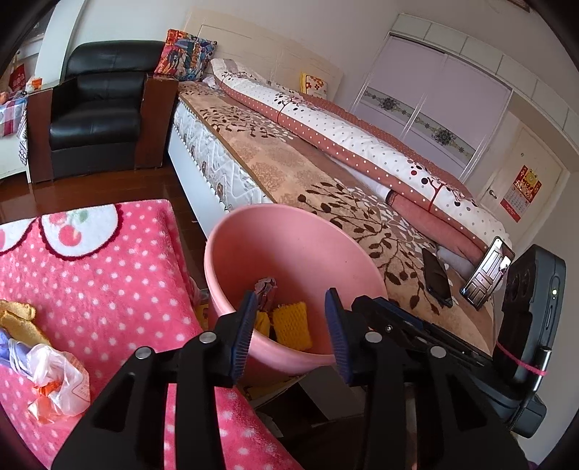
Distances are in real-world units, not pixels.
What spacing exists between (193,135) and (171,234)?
714mm

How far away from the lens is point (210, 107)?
73.9 centimetres

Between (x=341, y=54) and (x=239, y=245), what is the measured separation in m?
2.644

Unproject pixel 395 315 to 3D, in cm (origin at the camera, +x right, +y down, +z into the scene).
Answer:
(7.2, 5.3, 13.6)

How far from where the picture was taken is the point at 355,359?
0.229 feet

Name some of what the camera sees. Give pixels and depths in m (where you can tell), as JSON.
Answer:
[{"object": "pink bin", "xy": [290, 253], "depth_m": 0.360}, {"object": "clear plastic bag", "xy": [60, 383]}, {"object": "yellow wrapper", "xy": [261, 323]}, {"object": "yellow foam net", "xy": [291, 325]}, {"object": "black armchair", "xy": [98, 119]}, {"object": "pink dotted blanket", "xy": [109, 282], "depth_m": 0.158}]

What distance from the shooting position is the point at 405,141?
2.210 m

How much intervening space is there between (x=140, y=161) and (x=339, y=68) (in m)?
2.256

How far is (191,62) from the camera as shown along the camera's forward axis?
104.9 centimetres

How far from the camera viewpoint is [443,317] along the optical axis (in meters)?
0.293

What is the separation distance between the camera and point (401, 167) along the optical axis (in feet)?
1.589

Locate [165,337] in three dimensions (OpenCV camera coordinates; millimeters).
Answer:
(-104, 82, 150)

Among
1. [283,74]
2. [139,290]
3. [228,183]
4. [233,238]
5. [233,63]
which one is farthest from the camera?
[283,74]

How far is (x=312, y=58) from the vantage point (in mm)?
1675

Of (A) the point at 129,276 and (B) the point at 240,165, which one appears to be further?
(B) the point at 240,165

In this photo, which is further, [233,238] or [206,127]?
[206,127]

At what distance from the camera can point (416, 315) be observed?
28.5 cm

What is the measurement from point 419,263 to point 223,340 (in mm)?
420
